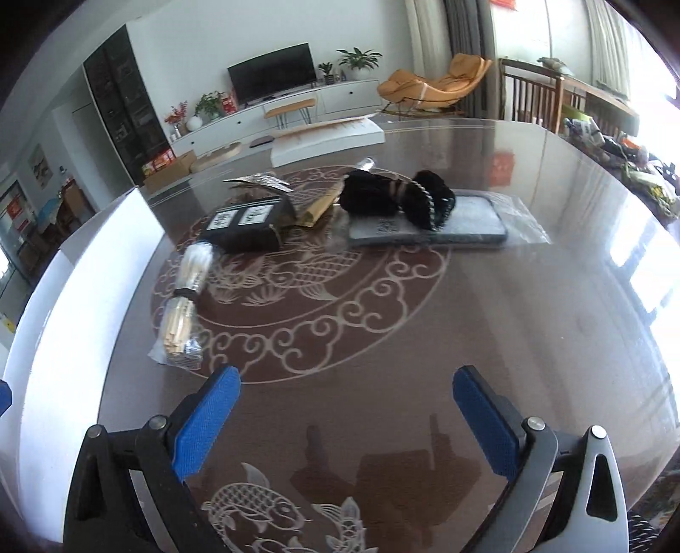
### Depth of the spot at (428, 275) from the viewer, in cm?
21.5 cm

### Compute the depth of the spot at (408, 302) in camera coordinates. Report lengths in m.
0.202 m

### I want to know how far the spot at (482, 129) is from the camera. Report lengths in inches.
17.2 in

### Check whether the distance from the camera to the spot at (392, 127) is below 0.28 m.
no

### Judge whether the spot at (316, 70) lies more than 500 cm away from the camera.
no

